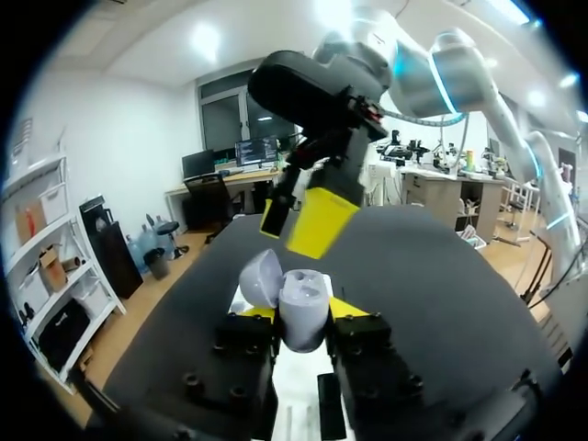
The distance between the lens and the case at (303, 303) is 0.083 m.
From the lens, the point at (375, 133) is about 0.107 m away.
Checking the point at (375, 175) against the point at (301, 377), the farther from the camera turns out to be the point at (375, 175).
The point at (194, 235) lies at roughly 2.456 m from the camera.
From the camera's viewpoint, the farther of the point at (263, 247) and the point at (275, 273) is the point at (263, 247).
